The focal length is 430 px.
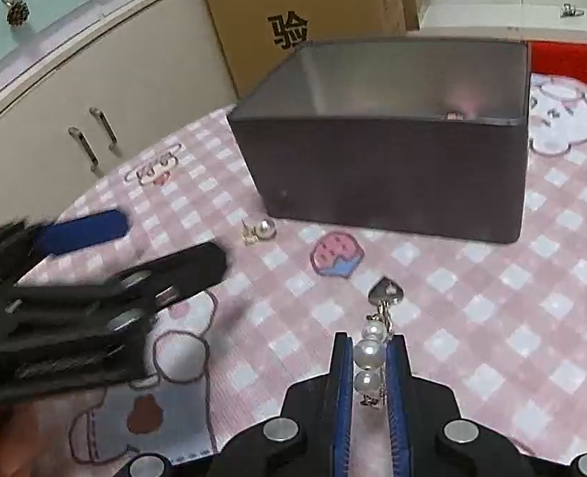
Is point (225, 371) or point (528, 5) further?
point (528, 5)

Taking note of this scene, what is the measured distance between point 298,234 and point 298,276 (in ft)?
0.098

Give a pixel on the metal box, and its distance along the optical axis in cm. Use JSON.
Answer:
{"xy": [389, 176], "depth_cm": 19.1}

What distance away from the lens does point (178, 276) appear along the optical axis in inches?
6.03

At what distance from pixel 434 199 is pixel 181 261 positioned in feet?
0.370

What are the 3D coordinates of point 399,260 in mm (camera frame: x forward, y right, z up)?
(202, 50, -11)

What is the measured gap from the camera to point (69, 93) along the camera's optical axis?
73.2 centimetres

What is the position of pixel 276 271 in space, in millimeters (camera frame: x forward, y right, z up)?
(221, -9, -17)

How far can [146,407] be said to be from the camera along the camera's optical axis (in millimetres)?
185

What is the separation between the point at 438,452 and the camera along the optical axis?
0.220 feet

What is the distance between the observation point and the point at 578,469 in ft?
0.175

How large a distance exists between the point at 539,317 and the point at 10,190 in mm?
781

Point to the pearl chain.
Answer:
[373,353]

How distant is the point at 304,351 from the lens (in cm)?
18.3

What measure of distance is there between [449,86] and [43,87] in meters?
0.738

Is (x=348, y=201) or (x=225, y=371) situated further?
(x=348, y=201)

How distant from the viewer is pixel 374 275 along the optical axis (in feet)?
0.658

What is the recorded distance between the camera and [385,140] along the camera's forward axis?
0.581 ft

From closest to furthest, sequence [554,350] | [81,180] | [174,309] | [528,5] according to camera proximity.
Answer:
[554,350], [174,309], [81,180], [528,5]
